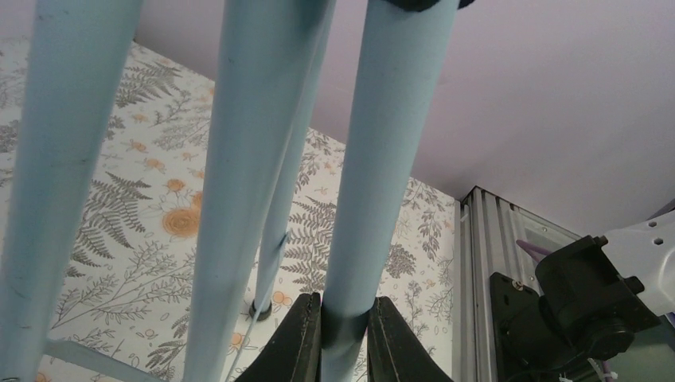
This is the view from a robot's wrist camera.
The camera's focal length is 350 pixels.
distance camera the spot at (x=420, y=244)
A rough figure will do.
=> The spot at (x=420, y=244) sits about 0.47 m away.
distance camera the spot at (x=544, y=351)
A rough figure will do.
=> The spot at (x=544, y=351) sits about 0.35 m away.
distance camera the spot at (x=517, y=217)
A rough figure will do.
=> The spot at (x=517, y=217) sits about 0.61 m away.
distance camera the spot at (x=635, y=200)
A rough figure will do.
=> The spot at (x=635, y=200) sits about 0.58 m away.
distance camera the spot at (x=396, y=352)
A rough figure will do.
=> The spot at (x=396, y=352) sits about 0.06 m away.
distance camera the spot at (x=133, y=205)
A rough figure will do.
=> The spot at (x=133, y=205) sits about 0.36 m away.
